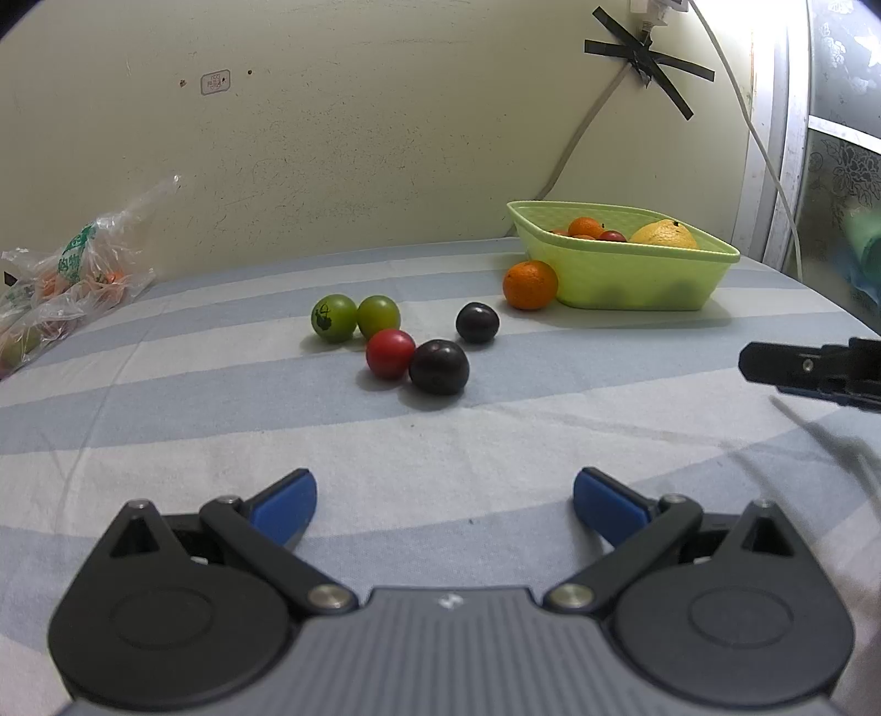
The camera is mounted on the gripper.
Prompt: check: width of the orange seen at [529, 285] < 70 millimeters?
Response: Yes

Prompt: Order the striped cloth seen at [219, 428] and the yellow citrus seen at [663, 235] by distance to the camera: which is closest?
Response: Should be the striped cloth.

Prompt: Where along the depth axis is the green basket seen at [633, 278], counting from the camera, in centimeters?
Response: Approximately 25.8 centimeters.

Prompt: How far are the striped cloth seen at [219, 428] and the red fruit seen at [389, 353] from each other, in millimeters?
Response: It comes to 95 millimeters.

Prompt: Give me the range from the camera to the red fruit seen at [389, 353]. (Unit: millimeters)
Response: 201 millimeters from the camera.

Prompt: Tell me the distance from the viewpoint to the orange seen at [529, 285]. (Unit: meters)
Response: It's about 0.264 meters away.

